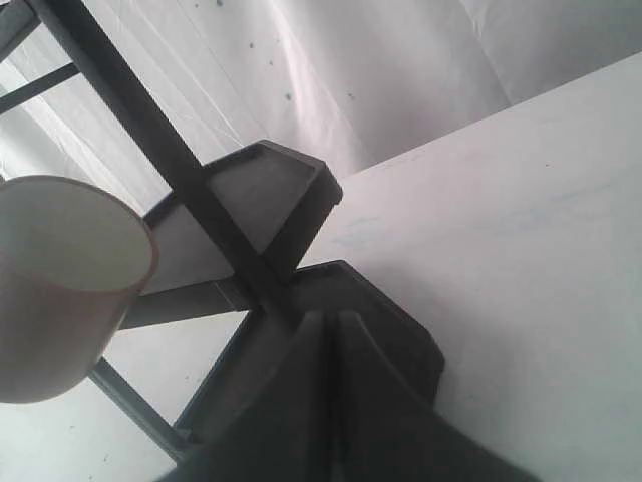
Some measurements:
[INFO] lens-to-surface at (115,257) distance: 0.250 metres
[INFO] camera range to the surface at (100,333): 0.249 metres
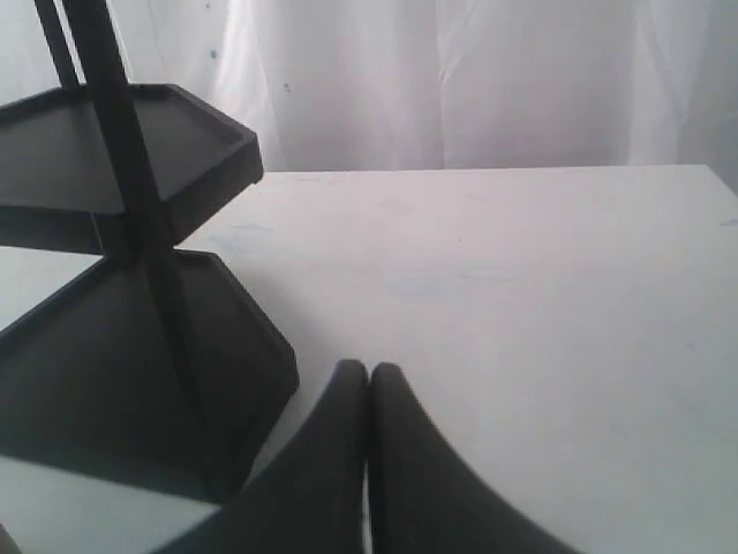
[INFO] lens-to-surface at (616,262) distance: 0.476 metres
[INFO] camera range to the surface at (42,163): 0.308 metres
